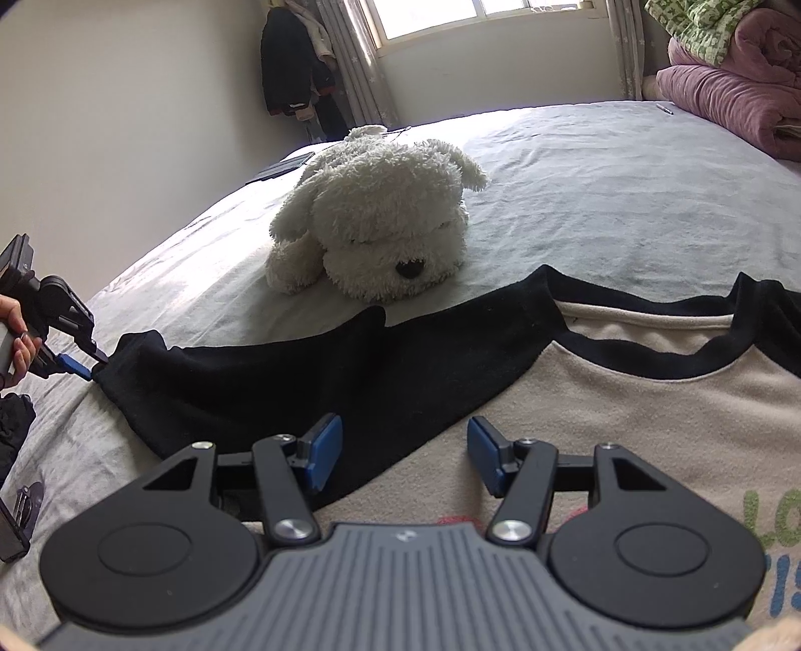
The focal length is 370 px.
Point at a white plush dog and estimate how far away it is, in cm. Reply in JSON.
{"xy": [376, 220], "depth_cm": 25.2}
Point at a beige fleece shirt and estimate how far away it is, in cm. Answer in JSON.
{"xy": [625, 415], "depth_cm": 14.5}
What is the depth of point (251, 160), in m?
1.883
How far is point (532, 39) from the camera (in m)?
1.514
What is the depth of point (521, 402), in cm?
17.1
